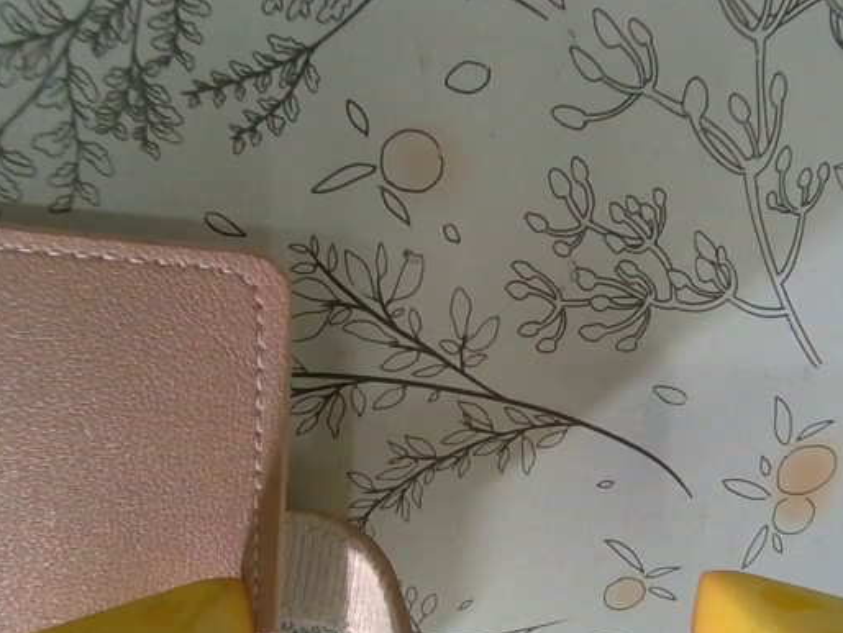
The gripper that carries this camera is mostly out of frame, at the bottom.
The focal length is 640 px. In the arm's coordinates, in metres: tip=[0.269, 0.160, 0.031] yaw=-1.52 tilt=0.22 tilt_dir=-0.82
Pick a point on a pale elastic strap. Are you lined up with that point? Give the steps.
Pale elastic strap: pixel (350, 619)
Going straight down, the gripper lands at: (453, 531)
Error right in the image ~ -0.019 m
Error up in the image ~ -0.011 m
Image right, in the arm's axes = (cos(yaw), sin(yaw)) = (cos(-1.52), sin(-1.52)) = (0.051, -0.999)
Image up, in the arm's axes = (-sin(yaw), cos(yaw)) = (0.999, 0.051)
Move = error right * image right + error up * image up = -0.019 * (0.051, -0.999) + (-0.011) * (0.999, 0.051) = (-0.012, 0.018) m
Goal = tip + move = (0.269, 0.160) + (-0.012, 0.018) = (0.257, 0.178) m
Length of the move = sqrt((-0.012)**2 + 0.018**2) = 0.022 m
Lined up (within 0.02 m)? 0.022 >= 0.02, so no
